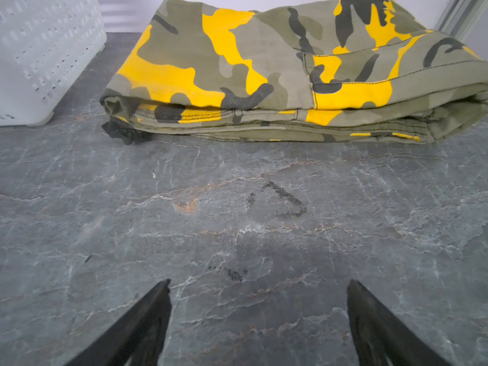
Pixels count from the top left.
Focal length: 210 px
the trousers seen at 295,72 fingertip range ... 8 inches.
horizontal and vertical fingertip correction for the white lattice basket seen at 25,47 ... Left: 8 inches, up: 4 inches.
gripper advance to level with the white lattice basket seen at 25,47 ... 6 inches.
